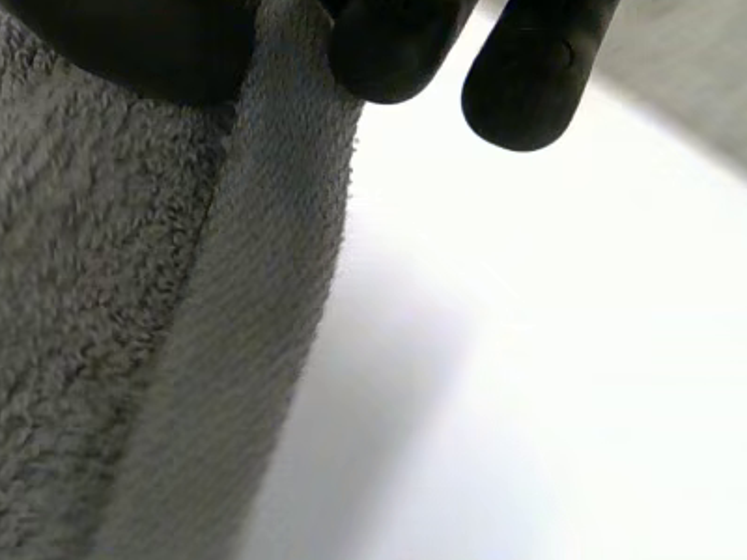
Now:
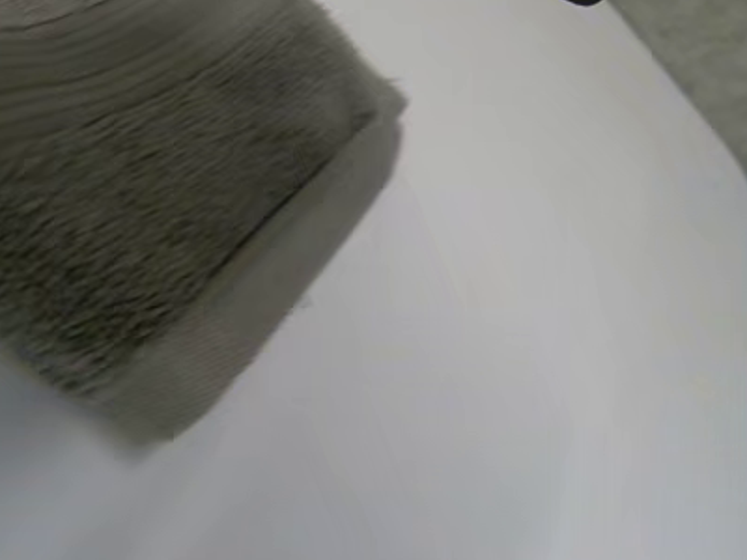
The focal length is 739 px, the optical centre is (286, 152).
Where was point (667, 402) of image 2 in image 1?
out of view
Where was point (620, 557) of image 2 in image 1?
out of view
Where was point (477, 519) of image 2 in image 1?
out of view
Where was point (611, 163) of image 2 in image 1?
out of view
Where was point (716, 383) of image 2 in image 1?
out of view
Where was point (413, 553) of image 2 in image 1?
out of view
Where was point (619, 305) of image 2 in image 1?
out of view
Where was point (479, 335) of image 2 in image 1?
out of view
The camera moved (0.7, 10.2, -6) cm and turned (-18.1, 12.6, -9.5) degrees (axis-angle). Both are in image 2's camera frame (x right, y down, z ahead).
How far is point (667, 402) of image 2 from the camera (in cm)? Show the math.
In image 1: out of view, so can't triangulate
Depth by eye ≈ 35.0 cm
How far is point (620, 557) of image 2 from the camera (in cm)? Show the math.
In image 1: out of view, so can't triangulate
Depth by eye ≈ 27.1 cm
